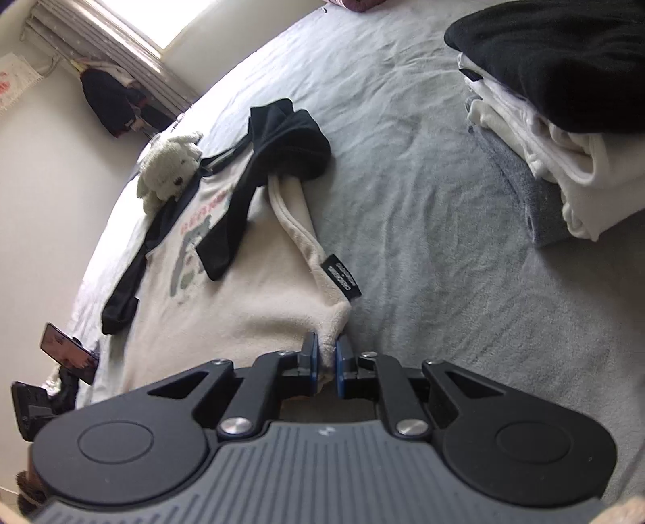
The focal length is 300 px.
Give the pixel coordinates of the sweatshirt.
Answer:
[242, 306]

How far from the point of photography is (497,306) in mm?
145

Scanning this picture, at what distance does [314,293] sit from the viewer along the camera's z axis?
0.189 m

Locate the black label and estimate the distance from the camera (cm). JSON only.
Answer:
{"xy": [343, 278], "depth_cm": 18.3}

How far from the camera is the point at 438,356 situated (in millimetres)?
153

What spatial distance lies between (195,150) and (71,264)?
5.397 ft

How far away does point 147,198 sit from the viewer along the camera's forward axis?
2.041ft

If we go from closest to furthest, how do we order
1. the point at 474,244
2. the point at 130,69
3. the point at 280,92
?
the point at 474,244
the point at 280,92
the point at 130,69

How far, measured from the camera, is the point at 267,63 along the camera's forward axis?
2.692ft

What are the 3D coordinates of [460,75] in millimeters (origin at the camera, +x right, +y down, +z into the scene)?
(149, -210, 252)

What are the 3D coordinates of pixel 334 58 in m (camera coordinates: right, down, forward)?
(0.019, -0.401, 0.475)

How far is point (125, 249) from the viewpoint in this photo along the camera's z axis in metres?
0.694

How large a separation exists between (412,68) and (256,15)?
230.2cm

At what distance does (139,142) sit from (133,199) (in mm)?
1755

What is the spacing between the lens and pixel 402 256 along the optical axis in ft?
0.645

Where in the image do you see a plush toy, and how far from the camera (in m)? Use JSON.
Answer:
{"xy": [169, 169], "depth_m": 0.558}

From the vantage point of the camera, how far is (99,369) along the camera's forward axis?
0.472m

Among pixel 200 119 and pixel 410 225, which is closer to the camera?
pixel 410 225

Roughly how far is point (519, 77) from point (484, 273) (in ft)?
0.363

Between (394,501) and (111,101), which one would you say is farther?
(111,101)
